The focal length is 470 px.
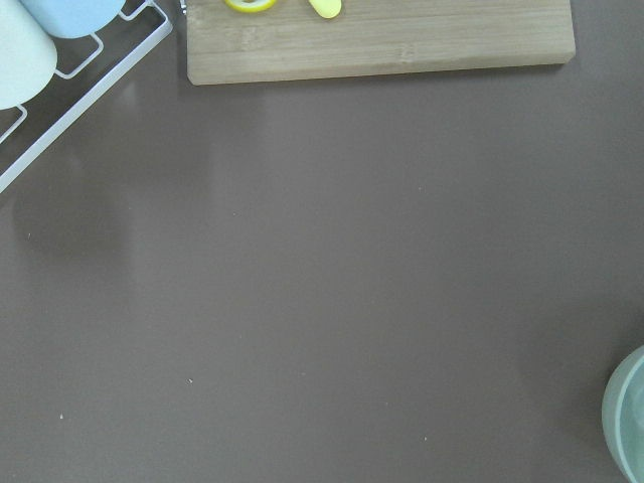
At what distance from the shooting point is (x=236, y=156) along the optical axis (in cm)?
40.0

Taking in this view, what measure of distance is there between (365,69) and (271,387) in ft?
0.90

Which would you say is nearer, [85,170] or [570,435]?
[570,435]

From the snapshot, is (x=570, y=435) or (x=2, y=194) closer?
(x=570, y=435)

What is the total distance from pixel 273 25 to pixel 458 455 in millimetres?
384

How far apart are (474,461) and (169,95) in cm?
39.6

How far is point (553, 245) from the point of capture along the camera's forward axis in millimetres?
389

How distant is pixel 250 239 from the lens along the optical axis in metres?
0.39

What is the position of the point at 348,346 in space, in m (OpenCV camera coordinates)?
(0.021, 0.084, 0.382)

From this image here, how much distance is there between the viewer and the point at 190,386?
1.245 ft

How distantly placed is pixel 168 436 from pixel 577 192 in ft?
1.28

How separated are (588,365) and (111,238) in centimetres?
40.6

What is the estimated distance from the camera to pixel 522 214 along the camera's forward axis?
15.44 inches

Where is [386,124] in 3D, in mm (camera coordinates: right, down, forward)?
(55, -103, 402)

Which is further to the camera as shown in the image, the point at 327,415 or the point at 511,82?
the point at 511,82

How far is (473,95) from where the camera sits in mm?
404

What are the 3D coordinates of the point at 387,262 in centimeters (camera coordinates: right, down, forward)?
(5.4, 1.5, 38.9)

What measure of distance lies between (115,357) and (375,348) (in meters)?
0.21

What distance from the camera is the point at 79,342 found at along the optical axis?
0.38 metres

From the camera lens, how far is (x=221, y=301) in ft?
1.27

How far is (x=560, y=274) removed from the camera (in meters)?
0.39
